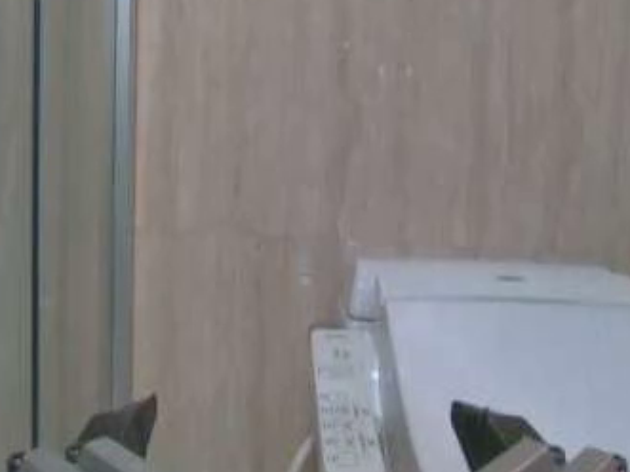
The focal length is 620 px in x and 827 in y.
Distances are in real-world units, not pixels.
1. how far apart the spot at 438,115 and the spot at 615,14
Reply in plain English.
Around 34.2 centimetres, point to point.
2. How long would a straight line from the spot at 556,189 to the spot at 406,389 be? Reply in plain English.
Close to 55.9 centimetres.
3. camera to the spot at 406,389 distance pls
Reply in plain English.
Roughly 69.2 centimetres from the viewpoint.
